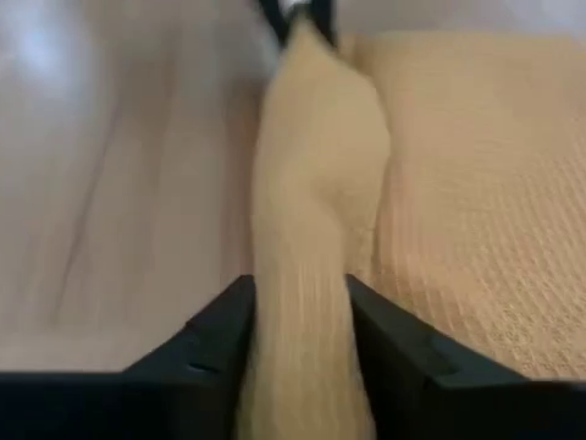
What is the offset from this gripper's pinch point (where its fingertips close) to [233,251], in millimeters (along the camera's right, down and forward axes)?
(-19, -10, 4)

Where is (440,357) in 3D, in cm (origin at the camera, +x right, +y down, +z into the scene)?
(2.4, 2.2, 6.6)

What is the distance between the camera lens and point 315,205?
0.362 feet

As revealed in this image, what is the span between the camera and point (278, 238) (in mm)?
101

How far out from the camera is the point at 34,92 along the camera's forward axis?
153 millimetres

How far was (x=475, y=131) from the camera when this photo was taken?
5.76 inches

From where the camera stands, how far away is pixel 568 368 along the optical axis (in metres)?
0.101

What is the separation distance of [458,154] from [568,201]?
3.5cm

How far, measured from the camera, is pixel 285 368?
8.4 cm

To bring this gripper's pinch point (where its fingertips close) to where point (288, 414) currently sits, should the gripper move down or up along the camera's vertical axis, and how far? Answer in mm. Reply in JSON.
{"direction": "down", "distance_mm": 20}

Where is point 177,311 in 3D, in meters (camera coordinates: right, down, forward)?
(-0.031, 0.024, 0.102)

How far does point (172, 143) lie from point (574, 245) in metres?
0.129

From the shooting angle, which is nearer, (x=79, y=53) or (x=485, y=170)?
(x=485, y=170)

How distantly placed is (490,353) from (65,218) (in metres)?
0.125

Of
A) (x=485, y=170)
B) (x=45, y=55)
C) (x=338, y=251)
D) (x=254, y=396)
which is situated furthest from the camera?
(x=45, y=55)

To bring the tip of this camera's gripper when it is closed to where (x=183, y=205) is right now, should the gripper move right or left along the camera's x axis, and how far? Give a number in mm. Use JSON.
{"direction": "left", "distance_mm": 36}

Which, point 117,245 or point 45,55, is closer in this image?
point 117,245

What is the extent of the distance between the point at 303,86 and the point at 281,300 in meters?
0.082

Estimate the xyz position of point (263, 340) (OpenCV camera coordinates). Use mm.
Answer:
(-7, 26, 86)

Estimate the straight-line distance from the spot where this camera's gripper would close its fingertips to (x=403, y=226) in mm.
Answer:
37

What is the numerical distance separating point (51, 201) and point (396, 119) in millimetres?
122

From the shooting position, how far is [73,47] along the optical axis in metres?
0.172

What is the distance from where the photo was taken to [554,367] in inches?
3.96

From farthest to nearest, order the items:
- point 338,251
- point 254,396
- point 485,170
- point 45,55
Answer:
point 45,55 → point 485,170 → point 338,251 → point 254,396

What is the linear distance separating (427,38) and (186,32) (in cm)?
10.7

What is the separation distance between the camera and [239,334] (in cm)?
7.2
